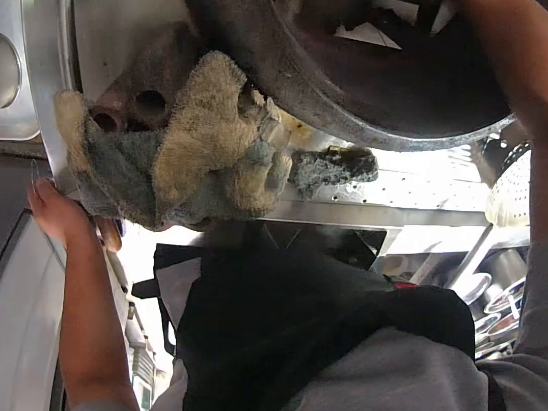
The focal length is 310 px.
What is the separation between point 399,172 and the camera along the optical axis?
46.1 cm

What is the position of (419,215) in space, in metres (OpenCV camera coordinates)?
(0.255, 0.021, 0.511)

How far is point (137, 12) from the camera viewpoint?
0.266 m

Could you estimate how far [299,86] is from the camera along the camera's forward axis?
22.6cm

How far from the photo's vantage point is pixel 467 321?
178 mm

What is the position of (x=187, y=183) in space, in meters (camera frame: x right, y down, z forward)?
(-0.065, -0.016, 0.228)

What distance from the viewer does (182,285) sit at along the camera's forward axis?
1.456 feet

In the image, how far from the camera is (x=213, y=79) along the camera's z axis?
210 mm

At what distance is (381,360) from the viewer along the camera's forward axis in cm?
18.7

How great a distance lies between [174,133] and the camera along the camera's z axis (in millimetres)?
205

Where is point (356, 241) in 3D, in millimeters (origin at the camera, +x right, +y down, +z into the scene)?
(125, 56, 464)

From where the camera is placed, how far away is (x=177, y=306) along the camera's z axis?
0.443 m
